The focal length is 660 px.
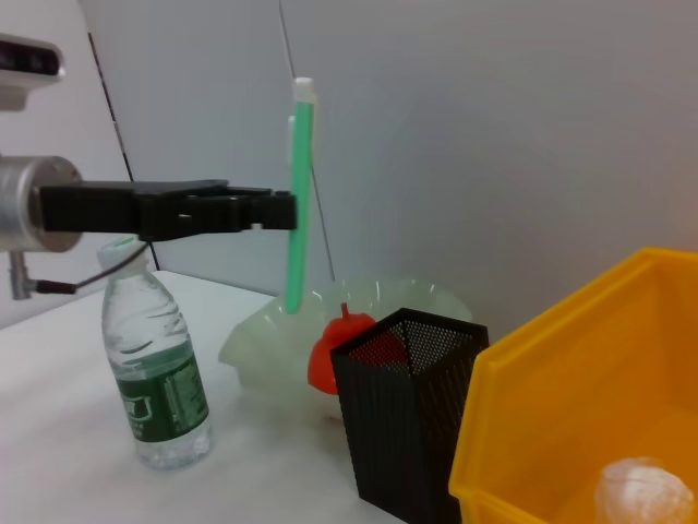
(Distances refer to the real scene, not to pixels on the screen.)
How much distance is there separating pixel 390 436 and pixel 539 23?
31.1 centimetres

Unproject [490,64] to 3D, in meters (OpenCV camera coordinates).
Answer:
(0.105, -0.156, 0.522)

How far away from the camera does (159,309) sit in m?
0.486

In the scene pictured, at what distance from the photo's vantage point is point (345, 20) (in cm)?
60.7

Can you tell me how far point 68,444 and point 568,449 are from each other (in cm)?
42.5

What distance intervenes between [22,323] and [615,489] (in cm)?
81.2

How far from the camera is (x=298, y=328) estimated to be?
0.648 meters

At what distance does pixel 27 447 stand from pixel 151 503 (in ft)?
0.593

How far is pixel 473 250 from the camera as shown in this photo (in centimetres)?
59.7

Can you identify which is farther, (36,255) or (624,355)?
(36,255)

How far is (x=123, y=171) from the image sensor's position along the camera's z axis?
994 millimetres

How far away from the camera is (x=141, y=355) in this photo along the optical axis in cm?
48.3

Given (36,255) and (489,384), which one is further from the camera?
(36,255)

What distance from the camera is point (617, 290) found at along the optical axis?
16.42 inches

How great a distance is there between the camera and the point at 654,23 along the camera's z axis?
0.430m

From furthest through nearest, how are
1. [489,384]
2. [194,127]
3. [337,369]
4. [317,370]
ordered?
[194,127]
[317,370]
[337,369]
[489,384]

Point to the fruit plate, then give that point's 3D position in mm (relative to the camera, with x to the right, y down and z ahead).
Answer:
(286,333), at (-68, 68, 641)

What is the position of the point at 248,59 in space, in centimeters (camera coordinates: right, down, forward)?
(-11.7, -22.1, 72.0)
